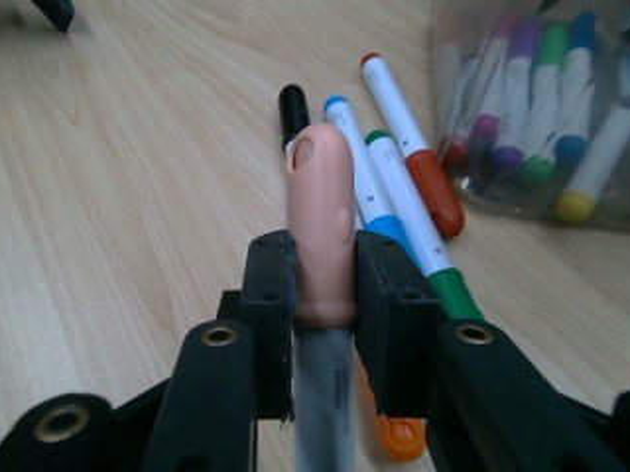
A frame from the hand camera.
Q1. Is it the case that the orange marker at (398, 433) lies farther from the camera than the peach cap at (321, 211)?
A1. Yep.

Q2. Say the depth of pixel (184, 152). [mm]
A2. 228 millimeters.

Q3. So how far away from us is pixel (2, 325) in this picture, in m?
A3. 0.169 meters.

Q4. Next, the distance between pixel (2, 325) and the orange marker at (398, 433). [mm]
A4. 163 millimeters.

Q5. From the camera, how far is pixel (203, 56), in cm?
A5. 27.7 centimeters.

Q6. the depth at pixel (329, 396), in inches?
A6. 3.6 inches.

